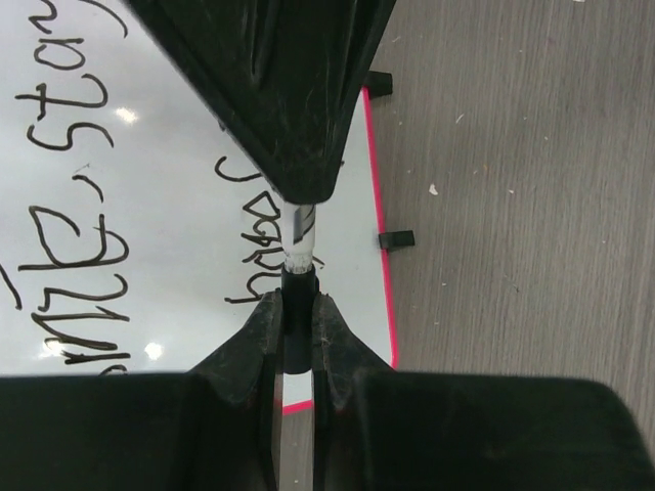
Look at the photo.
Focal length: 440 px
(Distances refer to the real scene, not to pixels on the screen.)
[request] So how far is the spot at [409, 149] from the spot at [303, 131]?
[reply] Somewhere around 12.4 inches.
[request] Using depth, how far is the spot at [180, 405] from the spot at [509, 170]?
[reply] roughly 15.2 inches
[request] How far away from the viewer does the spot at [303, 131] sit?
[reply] Roughly 4.0 inches from the viewpoint.
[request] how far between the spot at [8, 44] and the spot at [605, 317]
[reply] Roughly 17.9 inches in a straight line.
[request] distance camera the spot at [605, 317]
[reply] Looks like 13.9 inches.
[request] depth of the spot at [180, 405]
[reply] Roughly 1.3 inches from the viewpoint.
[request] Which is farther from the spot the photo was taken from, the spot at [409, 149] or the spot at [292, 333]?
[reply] My answer is the spot at [409, 149].
